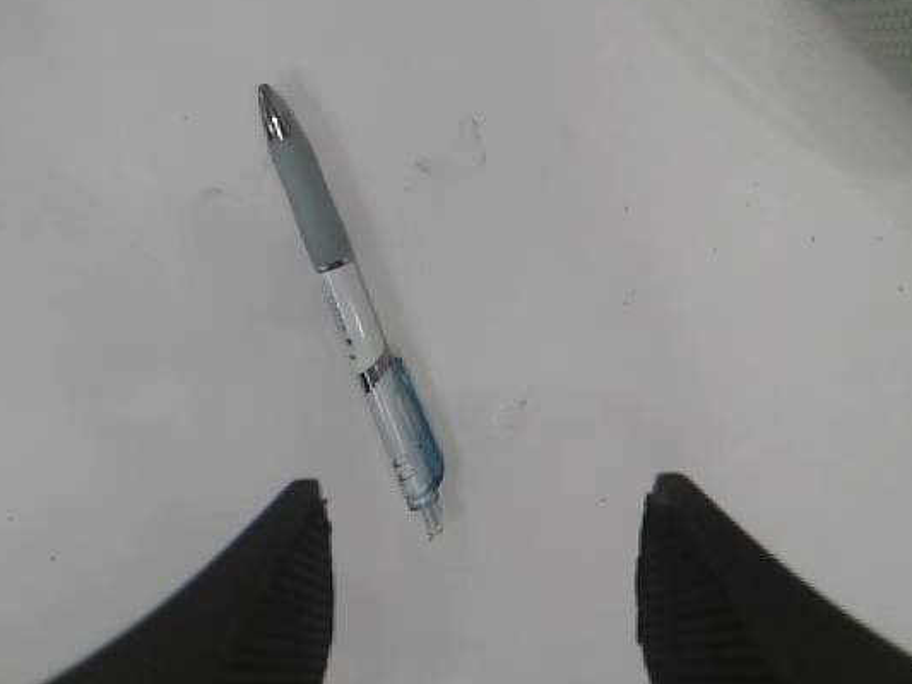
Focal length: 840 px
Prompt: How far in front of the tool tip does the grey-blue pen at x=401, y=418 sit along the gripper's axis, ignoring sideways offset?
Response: 13.0 cm

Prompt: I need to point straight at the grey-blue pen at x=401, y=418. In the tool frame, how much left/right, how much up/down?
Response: 2.3 cm to the left; 6.3 cm down

